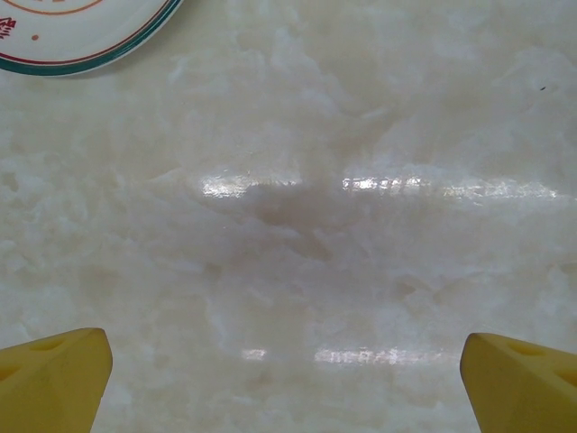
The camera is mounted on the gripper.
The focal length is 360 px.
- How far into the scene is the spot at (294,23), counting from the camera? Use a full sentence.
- The distance from the camera to the spot at (294,23) comes out to 19.9 cm.
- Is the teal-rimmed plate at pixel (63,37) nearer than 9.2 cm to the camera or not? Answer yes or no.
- no
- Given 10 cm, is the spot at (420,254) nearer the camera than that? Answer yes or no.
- no
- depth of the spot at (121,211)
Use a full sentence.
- In this image, the depth of the spot at (121,211) is roughly 22.8 cm.
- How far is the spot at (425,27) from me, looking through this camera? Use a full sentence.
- Along the camera's viewing axis, the spot at (425,27) is 19.3 cm out.
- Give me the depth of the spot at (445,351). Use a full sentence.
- The camera sees the spot at (445,351) at a depth of 22.5 cm.
